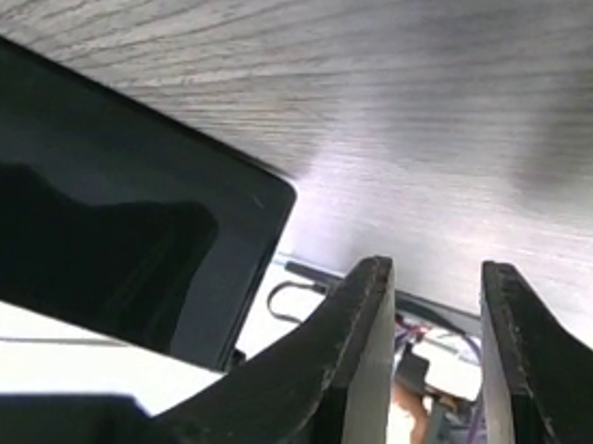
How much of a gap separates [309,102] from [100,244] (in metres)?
0.09

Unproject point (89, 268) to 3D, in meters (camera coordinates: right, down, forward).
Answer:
(-0.046, 0.010, 0.205)

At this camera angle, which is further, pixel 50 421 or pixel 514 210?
pixel 514 210

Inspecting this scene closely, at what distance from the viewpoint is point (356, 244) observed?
1.150ft

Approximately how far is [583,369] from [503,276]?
3.9 cm

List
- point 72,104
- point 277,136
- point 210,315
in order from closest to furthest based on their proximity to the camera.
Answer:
point 277,136 → point 72,104 → point 210,315

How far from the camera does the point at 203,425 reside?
7.8 cm

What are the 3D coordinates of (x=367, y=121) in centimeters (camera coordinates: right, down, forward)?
(1.1, -1.5, 12.8)

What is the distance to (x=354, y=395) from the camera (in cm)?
9.2

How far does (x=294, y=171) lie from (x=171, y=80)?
5.7 centimetres

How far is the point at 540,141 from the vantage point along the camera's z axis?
100 mm

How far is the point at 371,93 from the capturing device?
4.37 inches

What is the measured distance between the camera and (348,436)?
8.9cm

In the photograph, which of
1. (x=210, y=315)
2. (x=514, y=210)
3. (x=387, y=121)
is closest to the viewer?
(x=387, y=121)

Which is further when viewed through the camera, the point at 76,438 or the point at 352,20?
the point at 352,20

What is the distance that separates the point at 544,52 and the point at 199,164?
14.2cm

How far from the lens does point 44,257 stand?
0.659ft

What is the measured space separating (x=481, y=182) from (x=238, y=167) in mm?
87

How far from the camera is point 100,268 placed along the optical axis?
205 millimetres

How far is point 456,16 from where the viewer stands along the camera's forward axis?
0.07 m

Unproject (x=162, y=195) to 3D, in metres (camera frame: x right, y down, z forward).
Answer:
(-0.030, -0.007, 0.207)

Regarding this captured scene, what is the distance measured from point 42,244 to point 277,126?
0.07 meters

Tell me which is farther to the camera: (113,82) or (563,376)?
(113,82)
